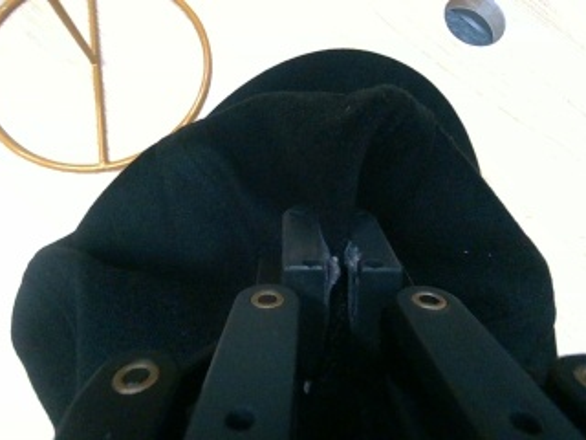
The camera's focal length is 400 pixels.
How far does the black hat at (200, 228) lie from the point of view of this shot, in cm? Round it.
Roughly 14 centimeters

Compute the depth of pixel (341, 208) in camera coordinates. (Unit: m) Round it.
Roughly 0.10 meters

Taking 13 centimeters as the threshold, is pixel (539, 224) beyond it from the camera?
Yes

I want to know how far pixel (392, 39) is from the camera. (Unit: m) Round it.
Roughly 0.31 meters

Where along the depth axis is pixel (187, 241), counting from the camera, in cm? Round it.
Roughly 14 centimeters

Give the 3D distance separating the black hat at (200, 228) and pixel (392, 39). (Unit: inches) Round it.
Roughly 10 inches

